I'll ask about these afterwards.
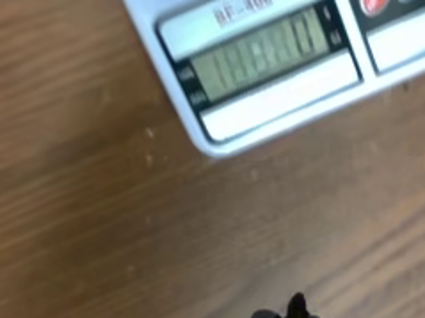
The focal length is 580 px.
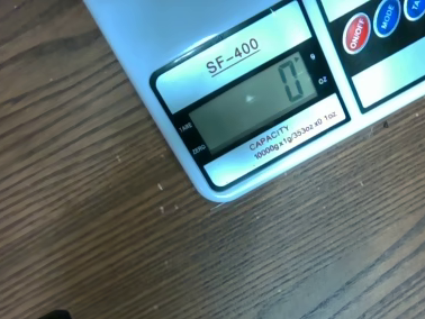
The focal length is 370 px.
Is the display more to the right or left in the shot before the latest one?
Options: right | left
right
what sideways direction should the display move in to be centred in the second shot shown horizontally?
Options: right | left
left
